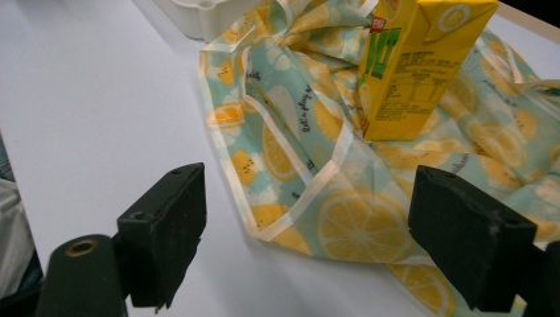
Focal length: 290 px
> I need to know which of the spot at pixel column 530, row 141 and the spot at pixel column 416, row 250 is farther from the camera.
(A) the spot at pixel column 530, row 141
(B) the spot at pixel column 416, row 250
(A)
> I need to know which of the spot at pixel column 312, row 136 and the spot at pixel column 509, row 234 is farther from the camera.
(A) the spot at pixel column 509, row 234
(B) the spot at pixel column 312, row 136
(B)
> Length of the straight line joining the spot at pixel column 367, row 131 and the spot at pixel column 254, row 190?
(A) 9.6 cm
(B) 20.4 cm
(A)
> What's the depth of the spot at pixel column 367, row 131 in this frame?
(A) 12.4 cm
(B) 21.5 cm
(B)
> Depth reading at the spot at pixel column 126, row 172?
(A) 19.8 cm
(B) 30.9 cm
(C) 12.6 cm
(A)
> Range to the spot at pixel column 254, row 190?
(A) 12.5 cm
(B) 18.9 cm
(B)
